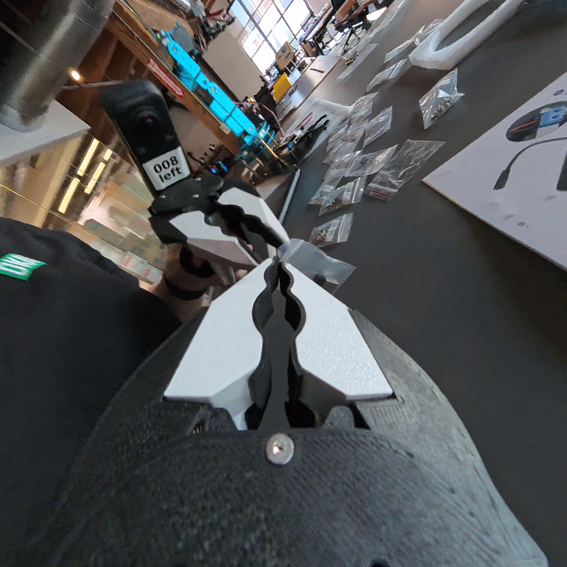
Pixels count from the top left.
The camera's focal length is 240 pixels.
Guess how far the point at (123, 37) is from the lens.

That's 2706 millimeters.

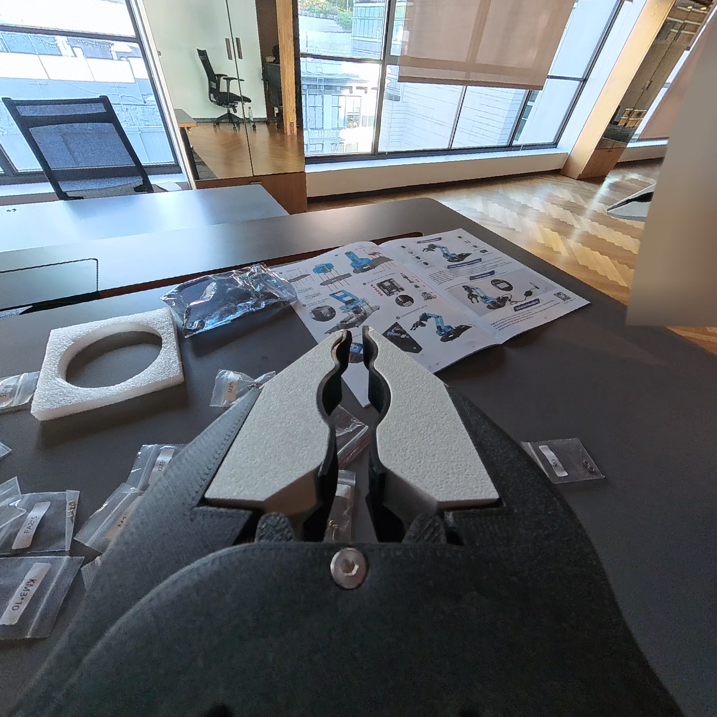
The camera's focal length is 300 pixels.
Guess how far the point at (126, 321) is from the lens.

That's 341 millimeters.

